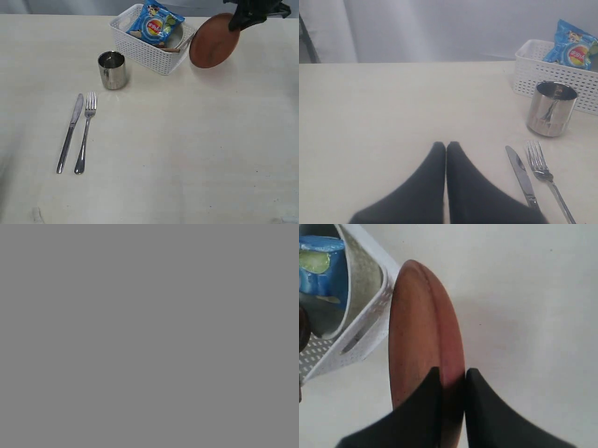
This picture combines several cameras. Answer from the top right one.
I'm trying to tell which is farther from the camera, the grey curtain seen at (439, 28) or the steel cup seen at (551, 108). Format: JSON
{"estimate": "grey curtain"}
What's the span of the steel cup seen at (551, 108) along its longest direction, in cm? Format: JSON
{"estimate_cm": 9.8}
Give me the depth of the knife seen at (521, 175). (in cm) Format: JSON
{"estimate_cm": 33.6}
